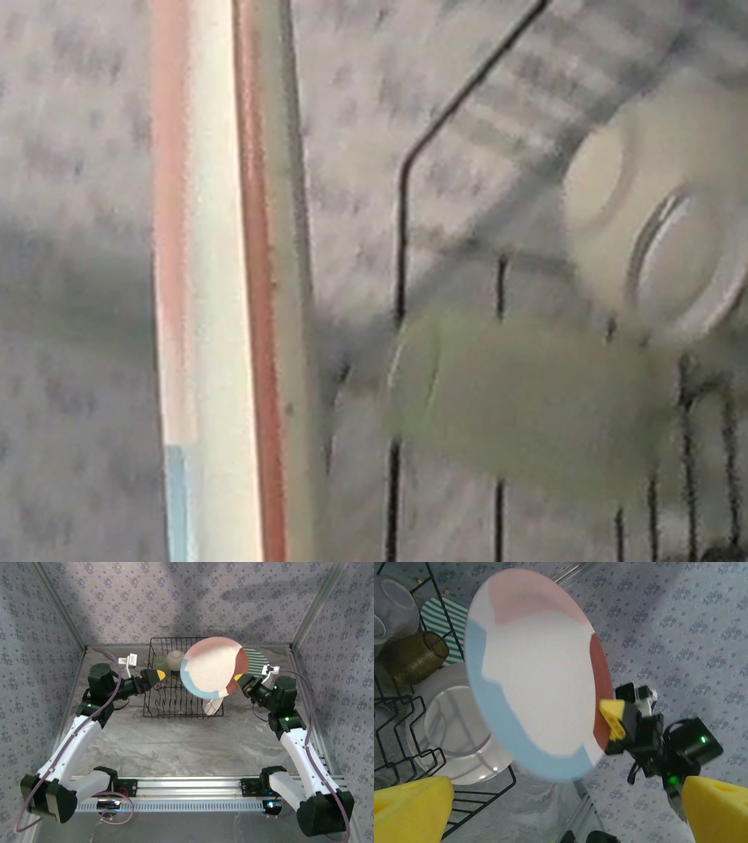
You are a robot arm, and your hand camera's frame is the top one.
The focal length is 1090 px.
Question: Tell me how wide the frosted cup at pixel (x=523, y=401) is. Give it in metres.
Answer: 0.077 metres

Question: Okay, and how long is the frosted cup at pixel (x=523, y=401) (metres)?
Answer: 0.127 metres

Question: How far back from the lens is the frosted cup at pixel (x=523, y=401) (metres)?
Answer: 0.471 metres

